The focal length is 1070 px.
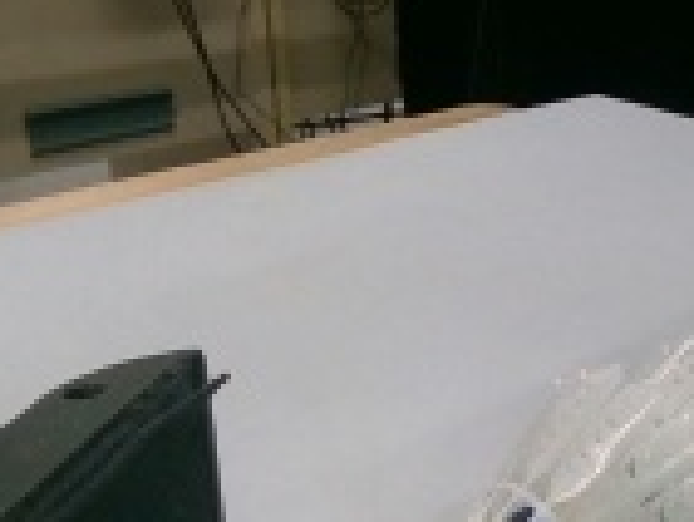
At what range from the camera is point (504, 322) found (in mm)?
384

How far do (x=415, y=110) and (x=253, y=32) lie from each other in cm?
28.8

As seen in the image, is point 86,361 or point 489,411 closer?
point 489,411

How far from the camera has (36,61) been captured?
158.6cm

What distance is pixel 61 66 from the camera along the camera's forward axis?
1603mm

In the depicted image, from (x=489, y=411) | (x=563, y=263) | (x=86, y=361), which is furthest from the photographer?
(x=563, y=263)

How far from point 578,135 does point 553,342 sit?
265 mm

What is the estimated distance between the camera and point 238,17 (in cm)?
172.6

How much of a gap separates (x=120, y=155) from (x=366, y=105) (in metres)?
0.44

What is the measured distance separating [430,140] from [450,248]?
0.17 meters

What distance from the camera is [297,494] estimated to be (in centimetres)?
29.4

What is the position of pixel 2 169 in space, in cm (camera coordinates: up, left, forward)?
(11.9, 44.9, 160.4)

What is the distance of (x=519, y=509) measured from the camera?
217mm

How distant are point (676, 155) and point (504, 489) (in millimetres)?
380

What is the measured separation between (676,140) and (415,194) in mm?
171

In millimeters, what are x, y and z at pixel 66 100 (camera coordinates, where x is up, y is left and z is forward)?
(218, 371, 1624)

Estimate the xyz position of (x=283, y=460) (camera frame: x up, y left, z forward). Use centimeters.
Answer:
(-5.6, 1.6, 31.0)

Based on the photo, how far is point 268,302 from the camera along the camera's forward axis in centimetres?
41.2

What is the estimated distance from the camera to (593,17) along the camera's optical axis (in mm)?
1597

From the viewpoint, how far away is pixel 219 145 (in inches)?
69.97

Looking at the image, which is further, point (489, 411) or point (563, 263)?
point (563, 263)

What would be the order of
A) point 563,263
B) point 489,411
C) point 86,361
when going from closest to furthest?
point 489,411
point 86,361
point 563,263
